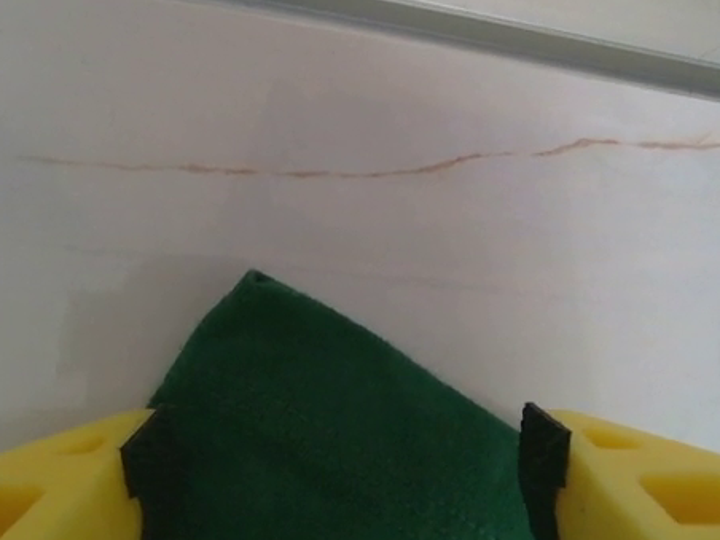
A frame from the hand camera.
Q1. lateral offset of the spot at <317, 434> from the gripper fingers? Tell me briefly.
A1. 0.004 metres to the left or so.

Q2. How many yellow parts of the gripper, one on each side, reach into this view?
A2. Two yellow parts reach into view.

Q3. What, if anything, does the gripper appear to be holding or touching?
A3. A dark green cloth

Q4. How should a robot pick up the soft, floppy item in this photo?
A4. Pinch a corner or fold of it gently and lift slowly so it doesn't slip out.

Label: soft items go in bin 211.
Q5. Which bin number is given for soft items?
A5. Bin 211

